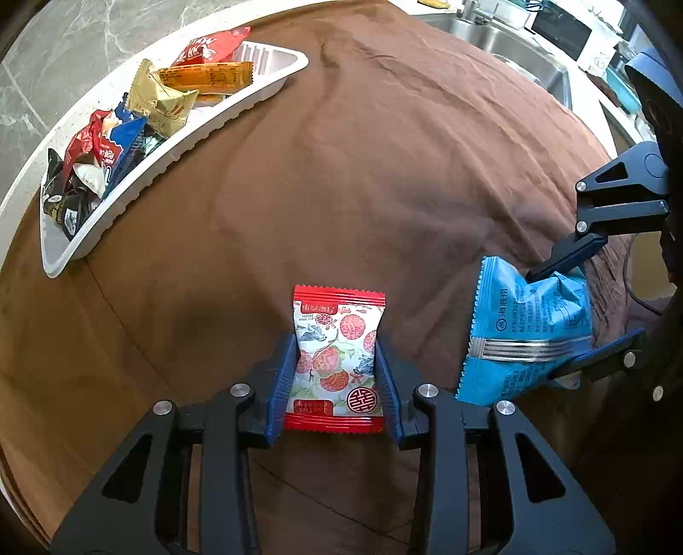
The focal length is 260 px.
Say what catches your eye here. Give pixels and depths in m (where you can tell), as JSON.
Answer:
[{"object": "brown cloth", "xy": [384, 171], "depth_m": 0.153}, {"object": "steel sink", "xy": [512, 47]}, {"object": "white tray", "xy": [265, 92], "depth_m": 0.168}]

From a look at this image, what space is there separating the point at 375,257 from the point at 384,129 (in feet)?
0.336

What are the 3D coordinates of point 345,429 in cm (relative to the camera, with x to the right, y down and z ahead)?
(0.5, 6.2, 9.2)

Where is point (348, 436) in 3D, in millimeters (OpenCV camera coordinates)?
(7, 74, 104)

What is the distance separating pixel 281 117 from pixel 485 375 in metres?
0.209

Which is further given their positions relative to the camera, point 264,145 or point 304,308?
point 264,145

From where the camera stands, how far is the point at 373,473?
0.317 feet

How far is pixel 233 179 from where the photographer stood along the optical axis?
0.489 feet

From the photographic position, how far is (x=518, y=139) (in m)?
0.176

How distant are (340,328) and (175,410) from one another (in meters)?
0.069

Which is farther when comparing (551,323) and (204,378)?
(204,378)

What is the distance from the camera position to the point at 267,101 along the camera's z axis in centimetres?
17.8

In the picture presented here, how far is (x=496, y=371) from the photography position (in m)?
0.098

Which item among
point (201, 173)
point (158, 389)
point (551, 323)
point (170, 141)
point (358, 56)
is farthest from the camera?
point (358, 56)

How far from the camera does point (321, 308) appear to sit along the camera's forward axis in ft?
0.347

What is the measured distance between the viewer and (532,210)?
0.147 meters

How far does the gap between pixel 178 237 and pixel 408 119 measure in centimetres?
18.2

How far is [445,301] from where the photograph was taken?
0.126 metres
